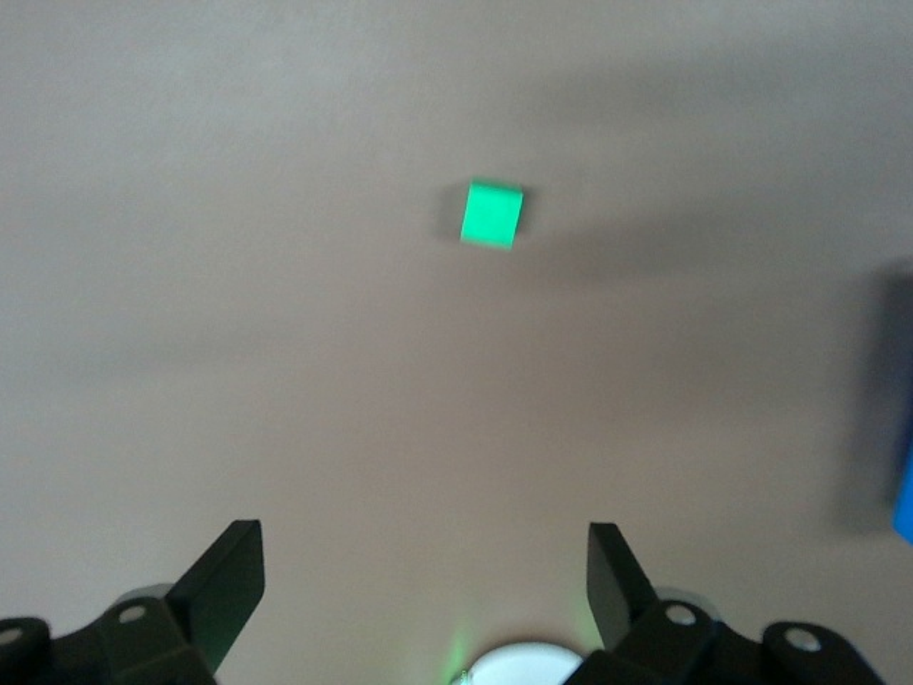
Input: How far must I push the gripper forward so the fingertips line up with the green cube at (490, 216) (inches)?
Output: 9 in
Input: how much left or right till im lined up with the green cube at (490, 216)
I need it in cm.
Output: right by 3 cm
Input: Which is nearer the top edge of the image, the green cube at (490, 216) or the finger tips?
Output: the green cube at (490, 216)
